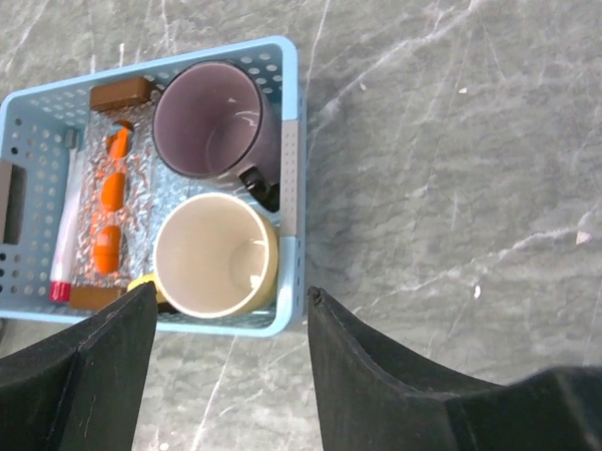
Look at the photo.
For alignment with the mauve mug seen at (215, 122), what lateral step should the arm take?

left by 2.2 cm

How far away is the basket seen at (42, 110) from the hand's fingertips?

37.5 cm

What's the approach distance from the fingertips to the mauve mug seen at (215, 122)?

24.1 cm

